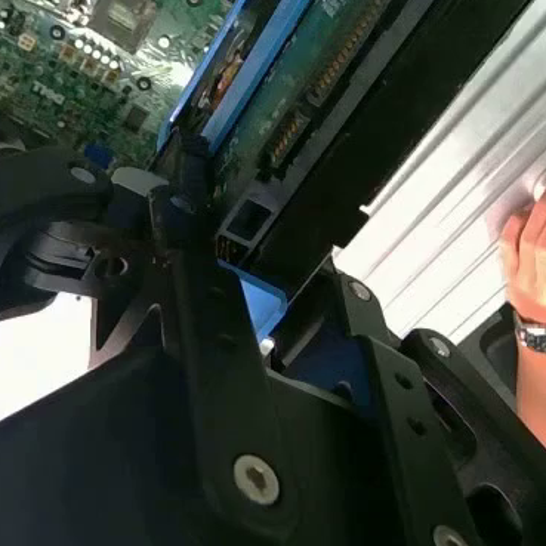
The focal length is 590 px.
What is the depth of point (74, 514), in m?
0.059
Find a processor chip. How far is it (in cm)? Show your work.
Location: (125, 14)
Edges: (98, 0), (148, 30)
Apparent span = √((148 − 98)² + (30 − 0)²) = 58 px
True span ≈ 4.1 cm
Distance from the camera = focal length × true span / apparent span = 590 × 4.1 / 58 = 41.7 cm
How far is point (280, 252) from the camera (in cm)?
12.0
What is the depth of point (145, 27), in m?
0.435
